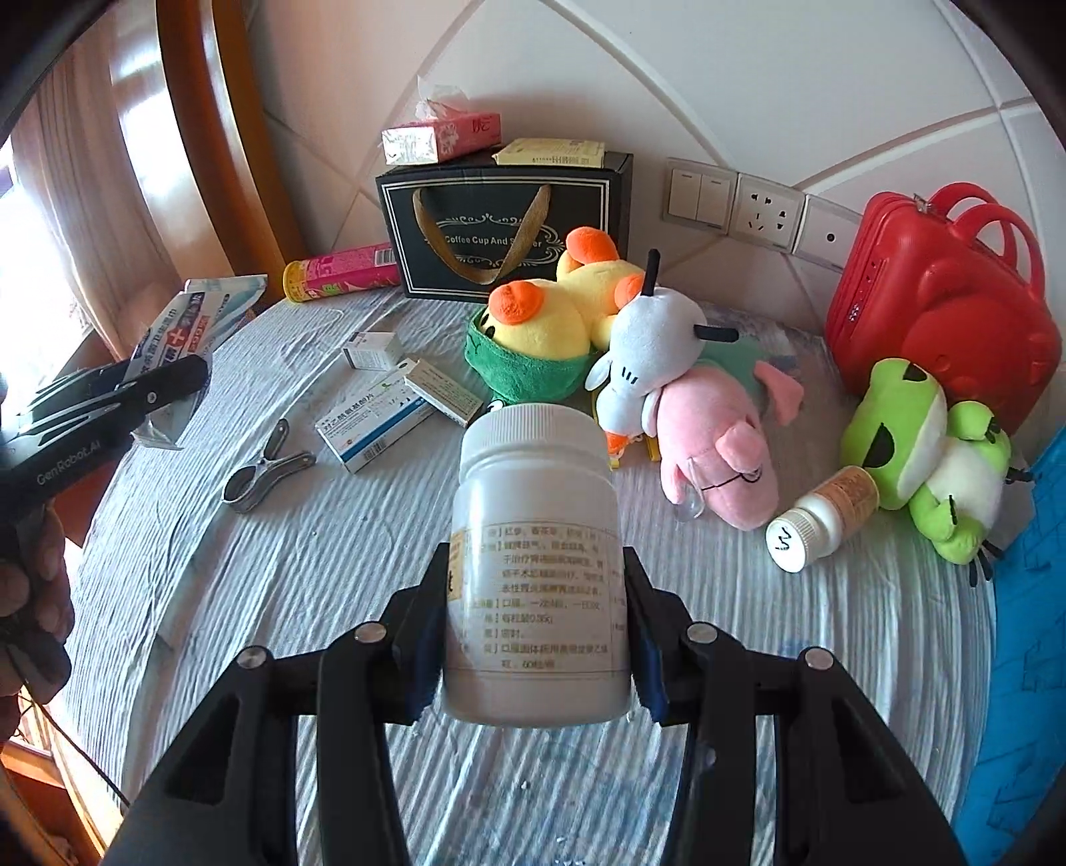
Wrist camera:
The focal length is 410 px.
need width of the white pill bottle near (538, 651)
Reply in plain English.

The span of the white pill bottle near (538, 651) from edge to edge is 0.041 m.

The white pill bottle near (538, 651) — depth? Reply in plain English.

The estimated depth of the white pill bottle near (538, 651) from the camera is 0.075 m.

